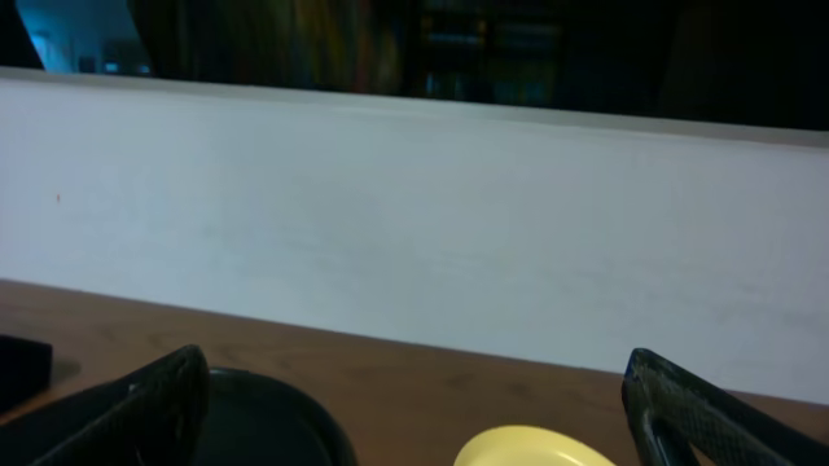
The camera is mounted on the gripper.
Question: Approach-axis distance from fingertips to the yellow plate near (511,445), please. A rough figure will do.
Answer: 0.23 metres

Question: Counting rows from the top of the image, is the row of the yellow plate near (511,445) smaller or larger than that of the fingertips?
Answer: Larger

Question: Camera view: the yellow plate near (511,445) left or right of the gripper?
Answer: Right

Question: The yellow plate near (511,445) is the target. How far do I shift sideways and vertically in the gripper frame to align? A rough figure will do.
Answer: Right 0.10 metres and down 0.31 metres

